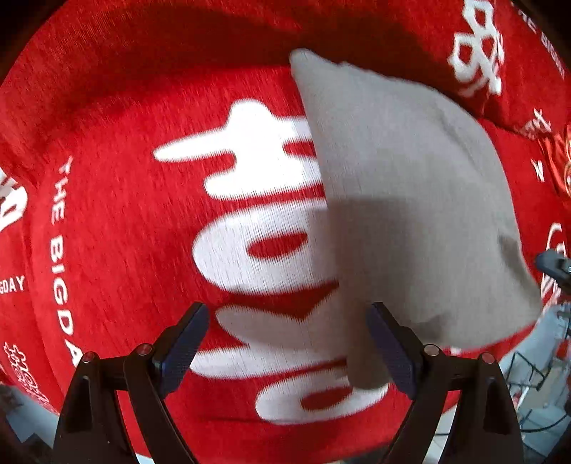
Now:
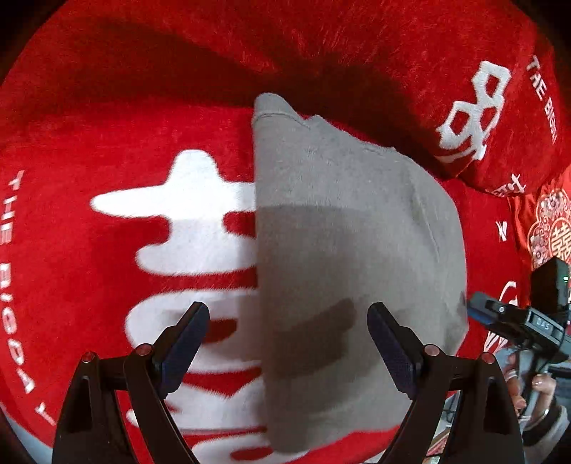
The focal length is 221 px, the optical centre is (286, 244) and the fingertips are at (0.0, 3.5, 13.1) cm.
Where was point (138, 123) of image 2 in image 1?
[189, 90]
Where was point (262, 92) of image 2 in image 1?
[295, 49]
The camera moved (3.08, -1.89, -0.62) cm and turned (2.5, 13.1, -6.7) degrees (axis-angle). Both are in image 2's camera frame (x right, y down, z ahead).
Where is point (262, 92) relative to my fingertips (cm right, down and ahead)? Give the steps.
In image 1: (295, 49)
Lens distortion: too large to triangulate
Depth ≈ 17.5 cm
Right of the camera ≈ -2.3 cm
Down from the camera ≈ -14.6 cm
Offset = (right, down, depth) - fingertips = (-2.3, -14.6, 17.5) - (0.0, 3.5, 13.1) = (-2.3, -18.1, 4.4) cm
Is that point where the fingertips would close? no
